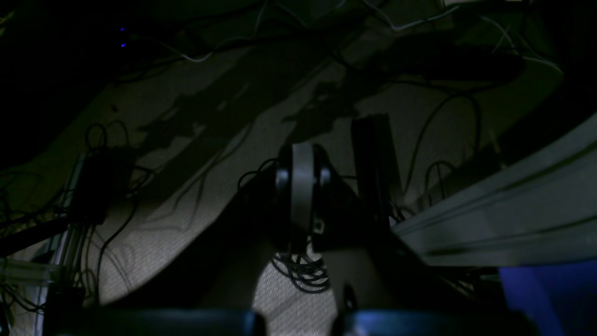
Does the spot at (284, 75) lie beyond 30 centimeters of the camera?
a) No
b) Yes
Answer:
b
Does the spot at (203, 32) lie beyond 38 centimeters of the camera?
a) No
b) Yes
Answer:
b
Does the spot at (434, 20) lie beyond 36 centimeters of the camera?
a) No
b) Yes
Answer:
b
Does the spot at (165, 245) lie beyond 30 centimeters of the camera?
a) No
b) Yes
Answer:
b
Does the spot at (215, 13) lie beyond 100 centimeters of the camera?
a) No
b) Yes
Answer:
a
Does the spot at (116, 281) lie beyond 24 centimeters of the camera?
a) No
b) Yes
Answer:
b
